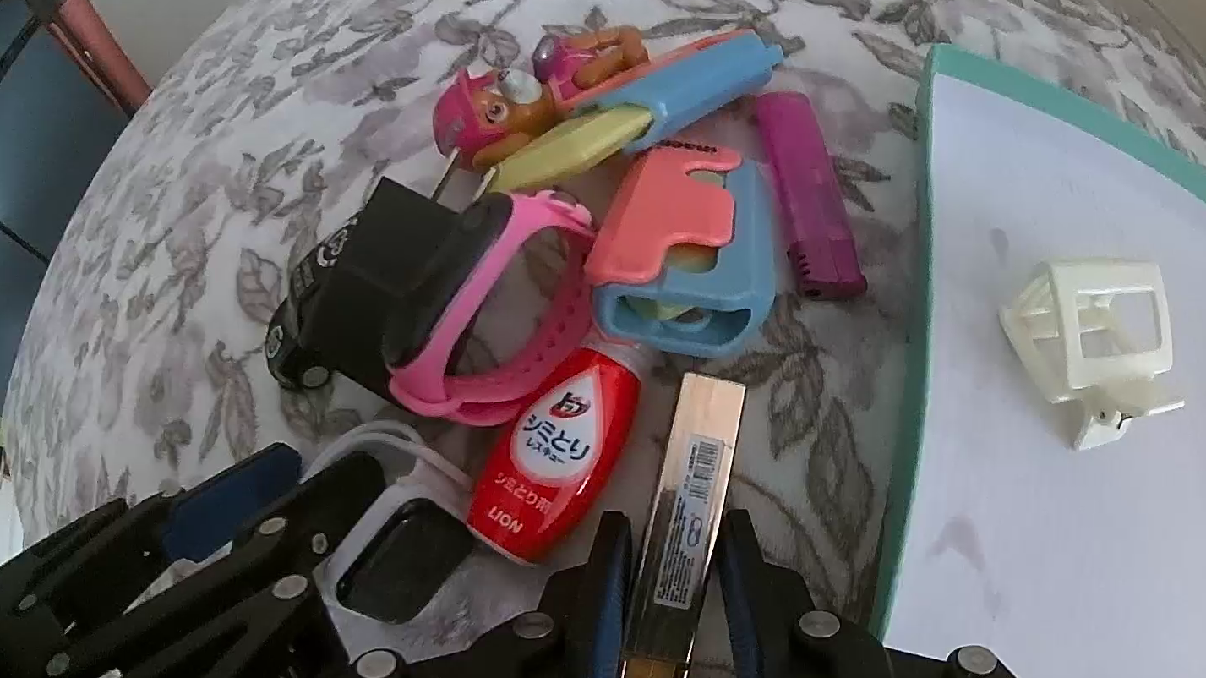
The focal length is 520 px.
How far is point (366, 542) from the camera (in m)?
0.102
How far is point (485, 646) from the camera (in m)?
0.071
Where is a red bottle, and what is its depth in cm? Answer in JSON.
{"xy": [552, 455], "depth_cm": 11.7}
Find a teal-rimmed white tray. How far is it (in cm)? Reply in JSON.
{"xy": [1055, 555], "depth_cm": 11.1}
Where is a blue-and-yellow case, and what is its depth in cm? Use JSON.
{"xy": [662, 112], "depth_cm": 13.0}
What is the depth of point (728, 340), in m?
0.117
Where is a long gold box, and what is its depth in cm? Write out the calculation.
Position in the image: (687, 522)
Edge pixels: (644, 546), (711, 560)
Size in pixels = sqrt((711 - 644)**2 + (560 - 546)**2) = 68 px
True size ~ 1.5 cm
Depth = focal length * true size / size in pixels = 520 * 1.5 / 68 = 11.5 cm
